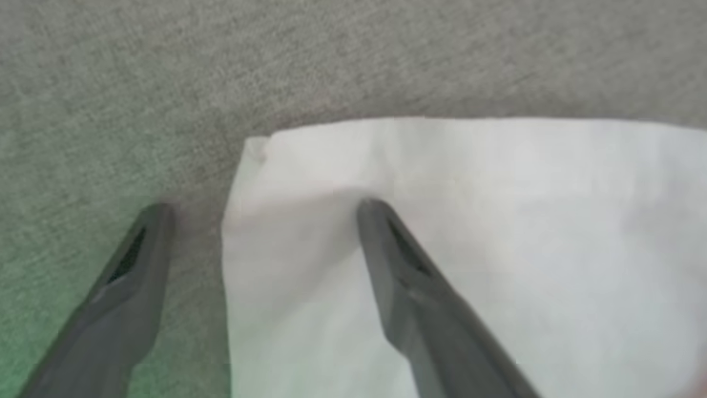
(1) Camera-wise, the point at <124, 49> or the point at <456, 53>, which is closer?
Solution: The point at <124, 49>
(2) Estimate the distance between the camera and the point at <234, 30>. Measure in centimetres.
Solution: Around 11.6 centimetres
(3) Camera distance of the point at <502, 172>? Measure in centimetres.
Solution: Around 11.8 centimetres
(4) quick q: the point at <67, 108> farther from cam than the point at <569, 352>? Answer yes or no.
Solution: No
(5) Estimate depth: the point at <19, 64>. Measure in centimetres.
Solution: Around 9.6 centimetres
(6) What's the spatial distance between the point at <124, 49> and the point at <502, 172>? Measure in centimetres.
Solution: Around 9.6 centimetres
